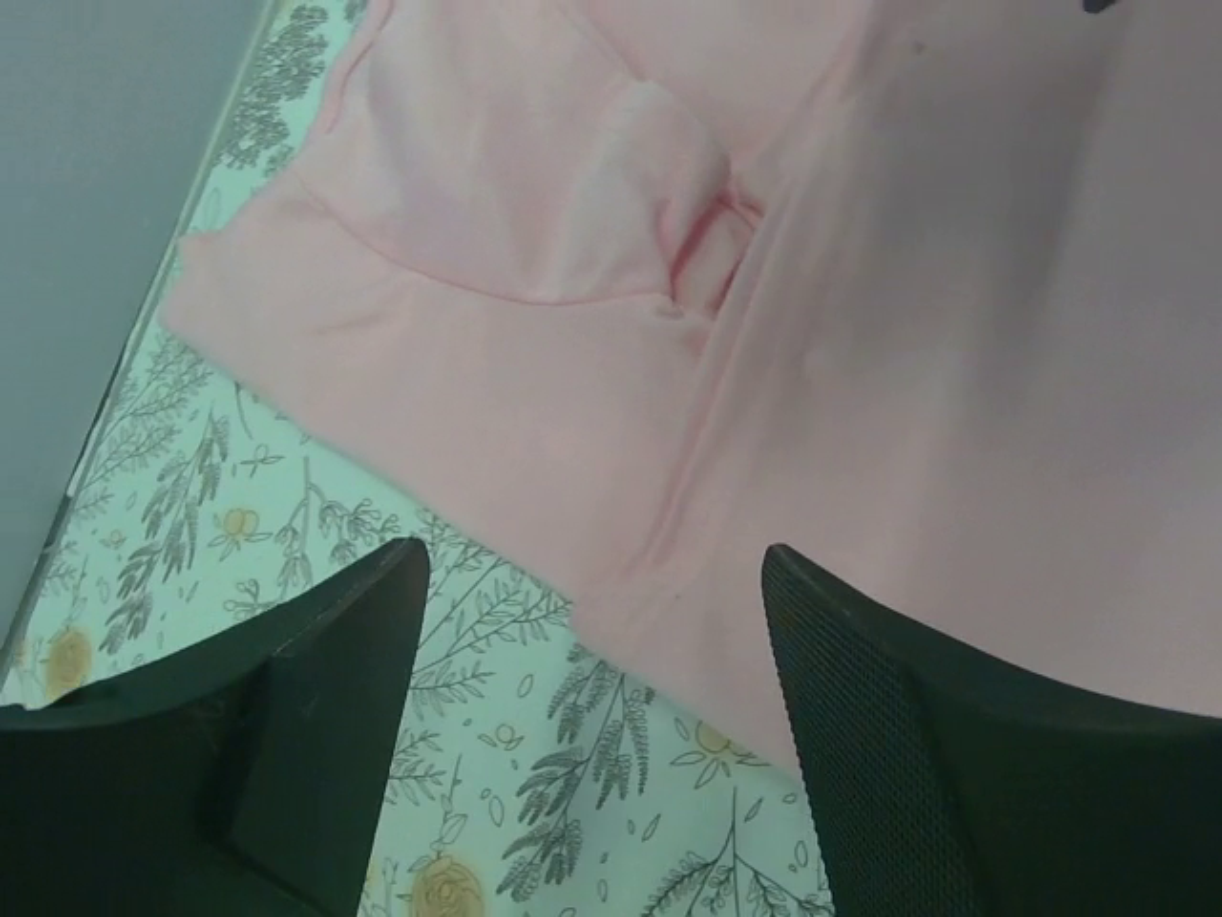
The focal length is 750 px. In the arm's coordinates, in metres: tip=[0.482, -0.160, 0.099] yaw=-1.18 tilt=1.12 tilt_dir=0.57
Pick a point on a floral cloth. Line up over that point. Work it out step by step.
Floral cloth: pixel (554, 791)
Spot straight below the gripper: (690, 579)
Error right in the image ≈ -0.045 m
Error up in the image ≈ -0.064 m
Image right, in the arm's axes = (cos(yaw), sin(yaw)) = (cos(-1.18), sin(-1.18)) = (0.381, -0.925)
Image up, in the arm's axes = (-sin(yaw), cos(yaw)) = (0.925, 0.381)
Move = error right * image right + error up * image up = -0.045 * (0.381, -0.925) + (-0.064) * (0.925, 0.381) = (-0.076, 0.017) m
Goal = tip + move = (0.482, -0.160) + (-0.076, 0.017) = (0.406, -0.143) m
Distance to move = sqrt((-0.076)^2 + 0.017^2) = 0.078 m
Lined up already (within 0.02 m)? 0.078 >= 0.02, so no
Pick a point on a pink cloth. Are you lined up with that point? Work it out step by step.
Pink cloth: pixel (663, 310)
Spot straight below the gripper: (690, 579)
Error right in the image ≈ -0.006 m
Error up in the image ≈ 0.086 m
Image right, in the arm's axes = (cos(yaw), sin(yaw)) = (cos(-1.18), sin(-1.18)) = (0.381, -0.925)
Image up, in the arm's axes = (-sin(yaw), cos(yaw)) = (0.925, 0.381)
Move = error right * image right + error up * image up = -0.006 * (0.381, -0.925) + 0.086 * (0.925, 0.381) = (0.077, 0.038) m
Goal = tip + move = (0.482, -0.160) + (0.077, 0.038) = (0.559, -0.122) m
Distance to move = sqrt(0.077^2 + 0.038^2) = 0.086 m
Lined up (within 0.02 m)? 0.086 >= 0.02, so no
